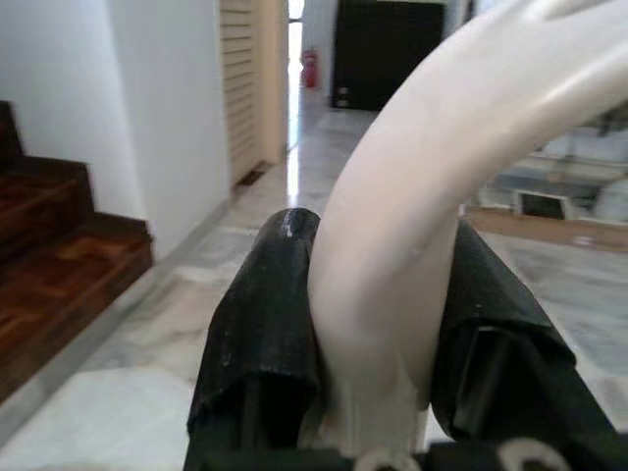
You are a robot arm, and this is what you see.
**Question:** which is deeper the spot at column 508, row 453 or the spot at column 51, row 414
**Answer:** the spot at column 51, row 414

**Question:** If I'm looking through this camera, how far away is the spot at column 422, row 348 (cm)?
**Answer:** 6.1 centimeters

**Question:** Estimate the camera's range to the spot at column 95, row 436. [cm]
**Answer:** 82.8 centimeters

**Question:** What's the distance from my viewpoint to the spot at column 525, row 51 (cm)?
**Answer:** 5.7 centimeters

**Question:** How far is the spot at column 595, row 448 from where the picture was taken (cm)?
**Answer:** 7.3 centimeters

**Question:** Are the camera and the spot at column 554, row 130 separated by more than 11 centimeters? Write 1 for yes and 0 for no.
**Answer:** 0

